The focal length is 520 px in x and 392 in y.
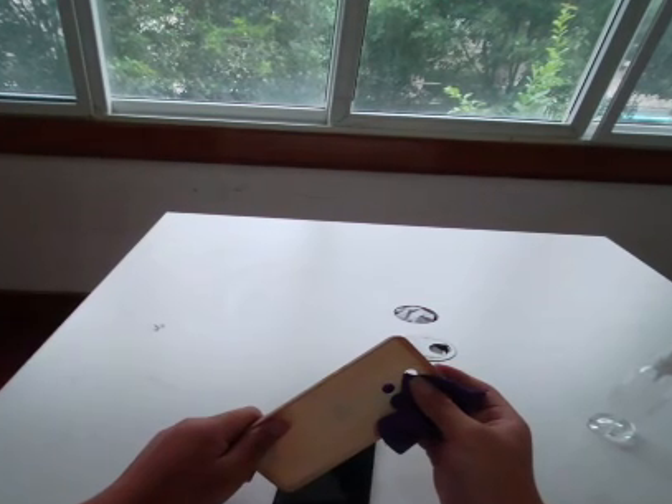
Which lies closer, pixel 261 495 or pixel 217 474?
pixel 217 474

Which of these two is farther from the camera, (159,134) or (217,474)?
(159,134)

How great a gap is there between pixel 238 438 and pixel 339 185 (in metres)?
1.58

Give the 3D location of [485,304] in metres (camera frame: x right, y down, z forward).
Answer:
(0.218, 0.106, 0.781)

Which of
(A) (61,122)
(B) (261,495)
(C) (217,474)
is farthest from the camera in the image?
(A) (61,122)

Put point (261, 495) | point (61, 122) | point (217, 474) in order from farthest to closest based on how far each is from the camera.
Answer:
point (61, 122)
point (261, 495)
point (217, 474)

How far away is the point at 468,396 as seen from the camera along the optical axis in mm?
371

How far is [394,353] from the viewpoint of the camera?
374 mm

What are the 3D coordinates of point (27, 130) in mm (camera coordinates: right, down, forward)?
(-931, -472, 1617)

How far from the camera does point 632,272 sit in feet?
3.20

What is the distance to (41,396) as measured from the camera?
1.501 feet

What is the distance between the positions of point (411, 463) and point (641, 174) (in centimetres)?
198.8

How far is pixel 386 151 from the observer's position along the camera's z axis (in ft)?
5.95

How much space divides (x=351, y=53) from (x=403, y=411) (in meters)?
1.42

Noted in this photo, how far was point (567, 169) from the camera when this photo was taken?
79.21 inches

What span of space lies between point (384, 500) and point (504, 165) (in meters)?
1.80

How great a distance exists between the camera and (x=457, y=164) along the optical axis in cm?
191.2

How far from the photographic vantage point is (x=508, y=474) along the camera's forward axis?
307mm

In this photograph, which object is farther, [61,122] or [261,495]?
[61,122]

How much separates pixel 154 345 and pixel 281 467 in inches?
11.85

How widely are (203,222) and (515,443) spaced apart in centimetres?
86.6

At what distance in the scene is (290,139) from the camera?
5.679 ft

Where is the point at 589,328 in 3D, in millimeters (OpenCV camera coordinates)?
(350, 144, 742)
